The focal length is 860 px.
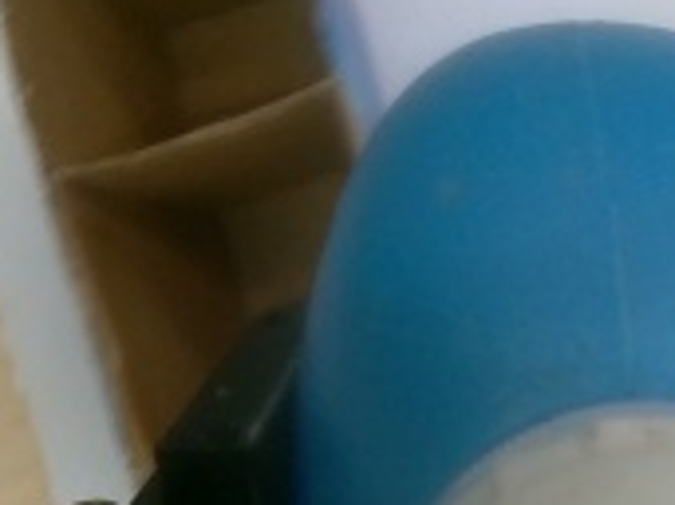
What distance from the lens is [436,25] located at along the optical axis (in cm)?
43.6

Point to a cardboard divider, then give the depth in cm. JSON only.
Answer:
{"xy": [191, 151], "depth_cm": 29.8}

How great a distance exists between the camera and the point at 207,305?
387 mm

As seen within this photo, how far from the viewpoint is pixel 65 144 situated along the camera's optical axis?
311mm

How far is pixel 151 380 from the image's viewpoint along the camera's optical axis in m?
0.31

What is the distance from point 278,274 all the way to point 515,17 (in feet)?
0.57

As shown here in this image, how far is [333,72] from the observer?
0.28 m

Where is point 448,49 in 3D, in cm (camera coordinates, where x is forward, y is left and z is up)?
(43.4, -5.7, 10.1)

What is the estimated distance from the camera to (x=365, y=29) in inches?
17.43

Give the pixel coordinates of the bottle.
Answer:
(605, 270)

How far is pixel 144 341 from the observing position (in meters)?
0.32

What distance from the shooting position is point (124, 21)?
1.330 ft

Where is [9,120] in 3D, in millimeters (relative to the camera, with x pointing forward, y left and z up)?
(484, 164, 66)

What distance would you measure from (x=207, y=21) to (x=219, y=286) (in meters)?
0.14

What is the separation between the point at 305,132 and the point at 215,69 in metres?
0.15

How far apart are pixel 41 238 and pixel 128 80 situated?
0.13m
